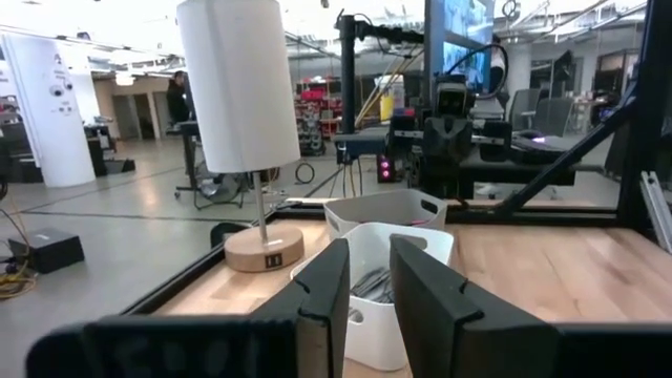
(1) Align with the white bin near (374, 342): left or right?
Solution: right
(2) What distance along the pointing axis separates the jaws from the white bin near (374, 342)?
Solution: 16.0 centimeters
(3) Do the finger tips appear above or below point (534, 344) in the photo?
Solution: above
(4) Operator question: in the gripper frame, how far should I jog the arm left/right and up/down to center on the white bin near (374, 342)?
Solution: 2.3 centimeters to the right, 19.1 centimeters down
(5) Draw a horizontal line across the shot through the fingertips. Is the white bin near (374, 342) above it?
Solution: no
